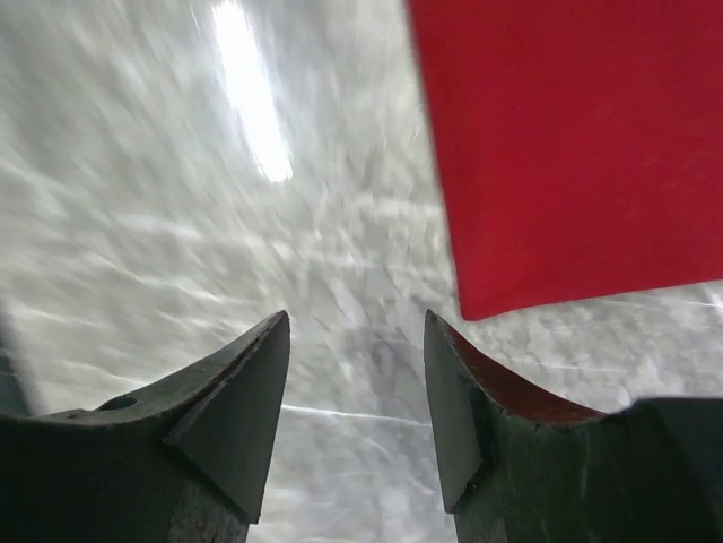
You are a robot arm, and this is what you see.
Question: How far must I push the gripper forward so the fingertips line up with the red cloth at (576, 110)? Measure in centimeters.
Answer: 8.7 centimeters from the fingertips.

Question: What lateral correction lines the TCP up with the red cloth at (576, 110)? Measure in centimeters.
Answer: Roughly 9.0 centimeters right.

